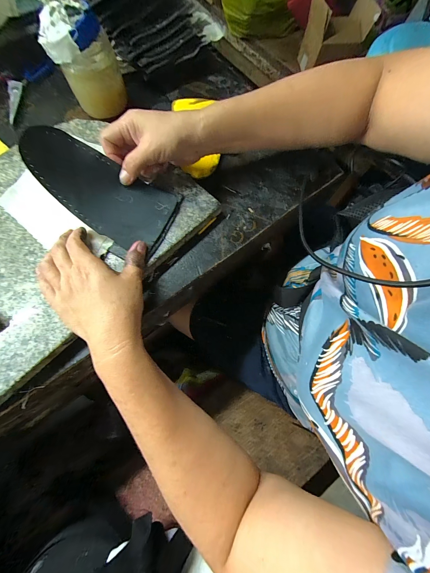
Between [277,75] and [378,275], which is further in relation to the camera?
[277,75]

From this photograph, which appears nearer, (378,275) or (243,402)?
(378,275)

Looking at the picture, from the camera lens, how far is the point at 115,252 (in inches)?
11.05

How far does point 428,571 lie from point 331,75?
0.39 meters

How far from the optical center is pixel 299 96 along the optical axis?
25.2 cm

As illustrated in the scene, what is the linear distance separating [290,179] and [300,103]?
101mm

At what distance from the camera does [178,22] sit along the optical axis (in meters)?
0.36

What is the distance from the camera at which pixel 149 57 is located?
0.36 metres

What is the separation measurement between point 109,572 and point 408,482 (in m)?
0.41

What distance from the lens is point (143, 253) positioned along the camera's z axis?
271mm

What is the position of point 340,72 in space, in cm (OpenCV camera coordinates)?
(13.5, -23.0, 25.1)

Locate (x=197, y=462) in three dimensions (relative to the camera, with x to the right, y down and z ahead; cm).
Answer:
(-1.5, 15.4, 20.4)

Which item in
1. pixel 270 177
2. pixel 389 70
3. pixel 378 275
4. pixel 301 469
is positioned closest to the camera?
pixel 378 275

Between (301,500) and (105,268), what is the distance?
26.5 centimetres

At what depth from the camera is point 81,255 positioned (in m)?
0.23

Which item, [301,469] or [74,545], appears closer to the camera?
[74,545]

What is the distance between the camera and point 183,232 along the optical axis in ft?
0.97

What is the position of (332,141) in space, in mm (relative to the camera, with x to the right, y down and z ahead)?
(146, -179, 290)

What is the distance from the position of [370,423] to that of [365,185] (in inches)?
13.10

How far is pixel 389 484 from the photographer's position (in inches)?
5.56

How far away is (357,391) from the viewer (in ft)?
0.57

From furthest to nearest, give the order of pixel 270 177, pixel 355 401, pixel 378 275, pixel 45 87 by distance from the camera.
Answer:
pixel 45 87, pixel 270 177, pixel 378 275, pixel 355 401

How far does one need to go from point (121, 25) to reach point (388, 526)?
611mm
